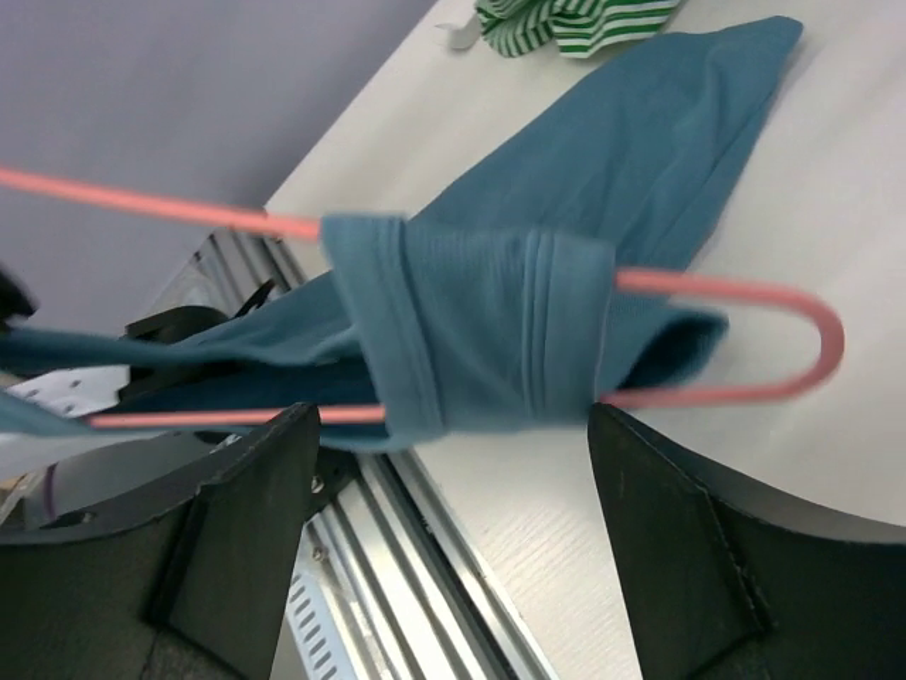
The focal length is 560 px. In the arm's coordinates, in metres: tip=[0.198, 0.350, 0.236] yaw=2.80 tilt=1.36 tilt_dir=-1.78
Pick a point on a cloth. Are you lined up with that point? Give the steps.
Cloth: pixel (517, 27)
Where the gripper would land if lowered straight down: (490, 437)
Gap right in the picture ~ -0.038 m, after correcting for the viewing angle (in raw pixels, the point is right of the landing spot)
Gap up in the picture ~ 0.395 m
Picture right, in the arm's axes = (cos(yaw), sin(yaw)) = (cos(2.80), sin(2.80)) = (-0.942, 0.335)
Picture up, in the arm's axes = (-sin(yaw), cos(yaw)) = (-0.335, -0.942)
Move = gap right * picture right + gap up * picture up = -0.038 * (-0.942, 0.335) + 0.395 * (-0.335, -0.942) = (-0.097, -0.385) m
Target = tip + move = (0.198, 0.350) + (-0.097, -0.385) = (0.101, -0.035) m
Length of the move = sqrt((-0.097)**2 + (-0.385)**2) = 0.397 m
Lined up (within 0.02 m)? 0.397 >= 0.02, so no
